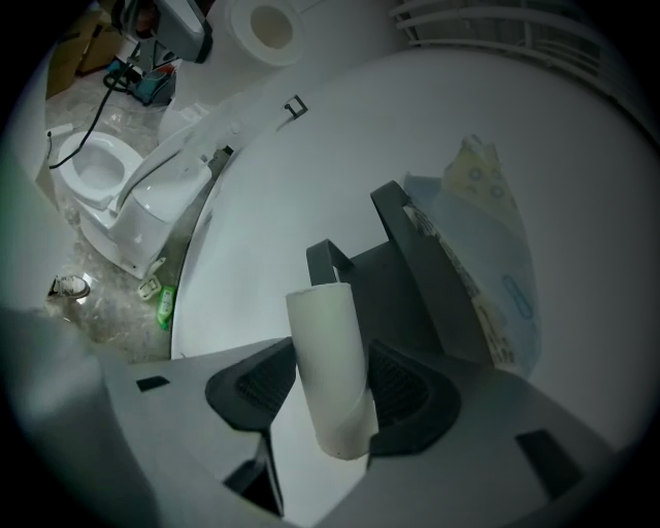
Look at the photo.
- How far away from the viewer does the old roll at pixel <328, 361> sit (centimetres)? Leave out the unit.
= 8.8
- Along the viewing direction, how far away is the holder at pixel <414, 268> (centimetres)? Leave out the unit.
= 9.0
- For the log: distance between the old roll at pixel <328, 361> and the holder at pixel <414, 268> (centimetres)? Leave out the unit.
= 7.9
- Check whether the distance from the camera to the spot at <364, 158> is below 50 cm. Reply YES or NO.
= YES
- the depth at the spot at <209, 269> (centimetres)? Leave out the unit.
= 44.9
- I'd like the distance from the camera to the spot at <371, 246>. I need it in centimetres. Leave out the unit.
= 19.4
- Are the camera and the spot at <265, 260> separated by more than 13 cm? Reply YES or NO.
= YES
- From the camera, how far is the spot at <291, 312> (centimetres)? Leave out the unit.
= 9.9
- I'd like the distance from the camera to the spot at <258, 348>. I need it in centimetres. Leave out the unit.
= 7.6
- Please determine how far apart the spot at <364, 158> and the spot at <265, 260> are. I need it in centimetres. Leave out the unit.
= 28.2
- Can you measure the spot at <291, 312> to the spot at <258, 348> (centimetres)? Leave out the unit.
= 3.1
